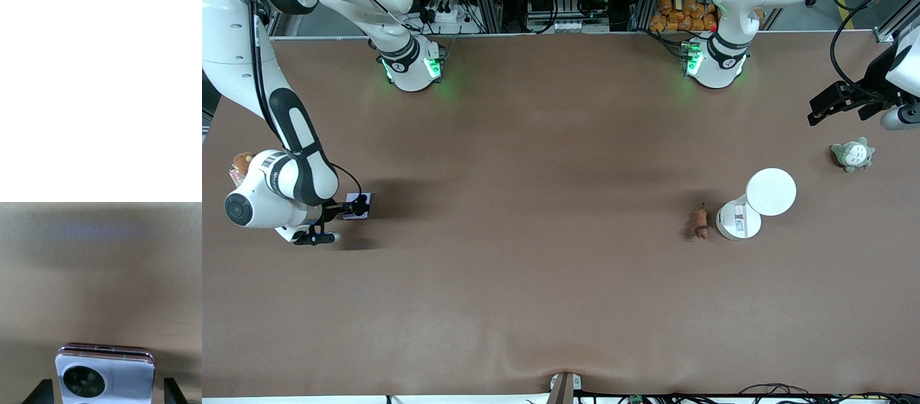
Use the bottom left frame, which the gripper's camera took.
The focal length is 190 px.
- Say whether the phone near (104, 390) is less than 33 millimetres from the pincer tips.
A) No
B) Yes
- B
